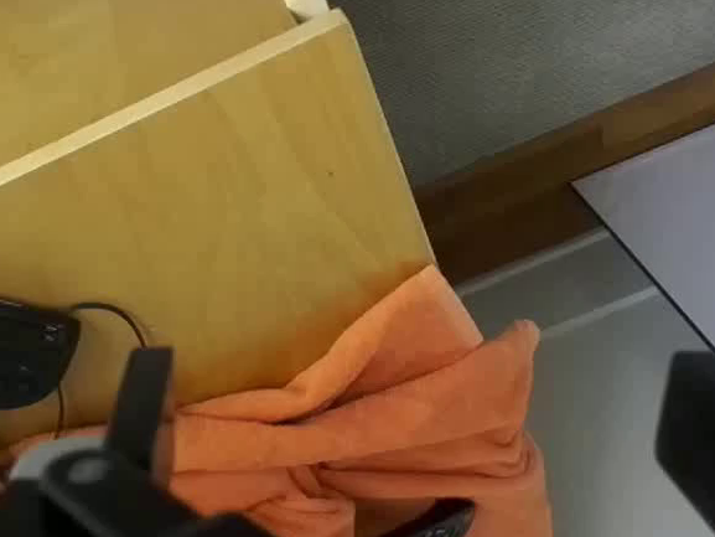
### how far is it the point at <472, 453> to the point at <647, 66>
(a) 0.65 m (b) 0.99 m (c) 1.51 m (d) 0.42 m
b

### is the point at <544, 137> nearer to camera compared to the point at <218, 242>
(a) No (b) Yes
a

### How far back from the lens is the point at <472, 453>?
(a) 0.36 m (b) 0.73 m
b

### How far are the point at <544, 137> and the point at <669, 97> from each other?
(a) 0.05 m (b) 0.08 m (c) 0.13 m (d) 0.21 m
d

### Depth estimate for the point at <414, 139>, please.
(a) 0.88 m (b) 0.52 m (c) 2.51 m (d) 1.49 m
d

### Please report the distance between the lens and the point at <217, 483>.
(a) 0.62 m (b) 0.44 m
a

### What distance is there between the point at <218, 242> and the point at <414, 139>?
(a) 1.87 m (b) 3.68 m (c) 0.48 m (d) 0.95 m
d

